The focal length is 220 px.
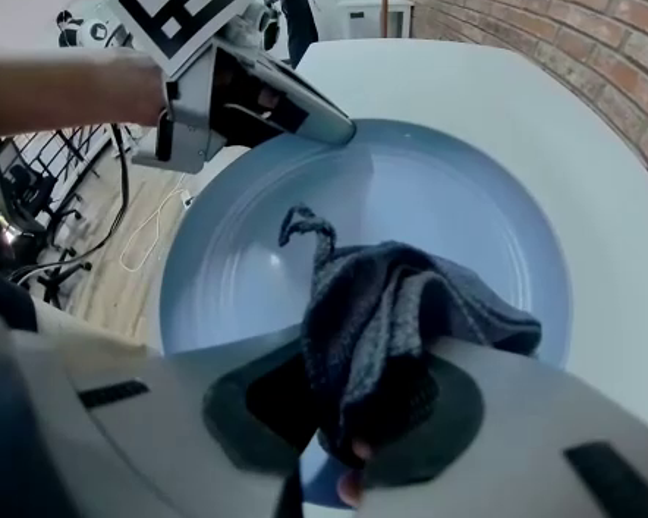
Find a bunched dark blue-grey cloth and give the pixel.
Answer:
(384, 308)

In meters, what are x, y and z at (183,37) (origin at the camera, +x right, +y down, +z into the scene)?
(-0.079, -0.109, 0.071)

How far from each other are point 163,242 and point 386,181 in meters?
1.482

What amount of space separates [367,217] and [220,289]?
0.423ft

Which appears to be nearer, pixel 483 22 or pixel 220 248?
pixel 220 248

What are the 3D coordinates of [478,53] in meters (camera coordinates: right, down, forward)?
(0.381, -0.493, 0.316)

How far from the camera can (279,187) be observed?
0.598 ft

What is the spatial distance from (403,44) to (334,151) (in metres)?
0.487

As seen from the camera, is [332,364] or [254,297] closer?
[332,364]

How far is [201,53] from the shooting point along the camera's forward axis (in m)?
0.080

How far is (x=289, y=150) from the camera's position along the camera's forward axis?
0.573ft

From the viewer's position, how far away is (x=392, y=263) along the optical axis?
0.311 ft

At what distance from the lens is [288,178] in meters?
0.182

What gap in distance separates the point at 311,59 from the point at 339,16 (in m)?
1.696

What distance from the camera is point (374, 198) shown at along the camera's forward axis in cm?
17.4

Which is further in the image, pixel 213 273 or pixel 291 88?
pixel 213 273

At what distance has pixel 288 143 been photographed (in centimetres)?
17.1

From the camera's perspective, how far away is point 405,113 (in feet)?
0.779
